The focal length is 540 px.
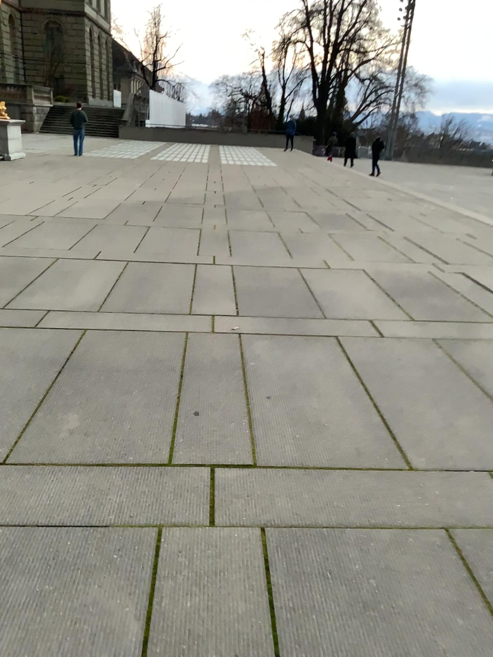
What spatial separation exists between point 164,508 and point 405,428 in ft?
4.49

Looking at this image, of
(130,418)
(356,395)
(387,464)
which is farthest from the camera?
(356,395)

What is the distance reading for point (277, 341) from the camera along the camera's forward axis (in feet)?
12.8

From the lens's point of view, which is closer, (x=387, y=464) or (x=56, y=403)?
(x=387, y=464)

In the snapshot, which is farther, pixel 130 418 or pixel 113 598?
pixel 130 418

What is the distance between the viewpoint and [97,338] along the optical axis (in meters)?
3.80

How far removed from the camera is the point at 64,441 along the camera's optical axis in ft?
8.56

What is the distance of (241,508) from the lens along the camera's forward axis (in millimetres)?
2227

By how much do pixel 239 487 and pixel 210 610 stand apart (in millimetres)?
643

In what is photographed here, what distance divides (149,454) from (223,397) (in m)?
0.66

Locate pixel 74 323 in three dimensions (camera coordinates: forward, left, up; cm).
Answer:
(404, 127, -2)

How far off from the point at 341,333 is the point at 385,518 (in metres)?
2.05

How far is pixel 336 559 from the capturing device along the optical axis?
199 centimetres

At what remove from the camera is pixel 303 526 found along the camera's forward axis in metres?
2.15

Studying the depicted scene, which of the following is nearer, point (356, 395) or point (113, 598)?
point (113, 598)

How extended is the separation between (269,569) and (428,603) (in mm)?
542

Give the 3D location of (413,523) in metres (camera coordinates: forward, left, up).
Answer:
(2.19, -0.67, -0.81)

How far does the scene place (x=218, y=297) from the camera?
15.5 ft

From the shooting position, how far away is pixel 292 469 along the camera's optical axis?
250 centimetres

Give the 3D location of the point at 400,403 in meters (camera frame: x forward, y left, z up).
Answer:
(3.14, -0.89, -0.47)

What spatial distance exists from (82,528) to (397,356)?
2.45 meters

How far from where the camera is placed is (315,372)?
3.47 meters

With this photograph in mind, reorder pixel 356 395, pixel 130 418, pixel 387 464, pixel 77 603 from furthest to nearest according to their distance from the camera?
pixel 356 395
pixel 130 418
pixel 387 464
pixel 77 603
